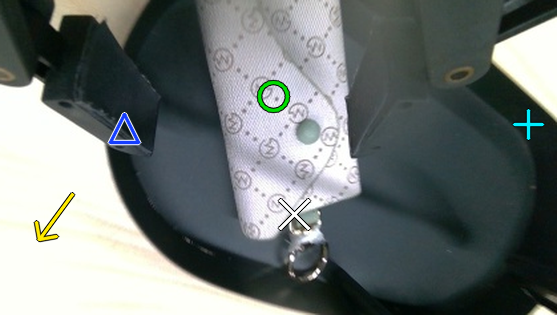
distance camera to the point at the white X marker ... 6 inches
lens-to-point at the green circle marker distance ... 4 inches
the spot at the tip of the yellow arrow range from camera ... 5 inches
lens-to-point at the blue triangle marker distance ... 3 inches
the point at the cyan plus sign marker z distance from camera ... 7 inches
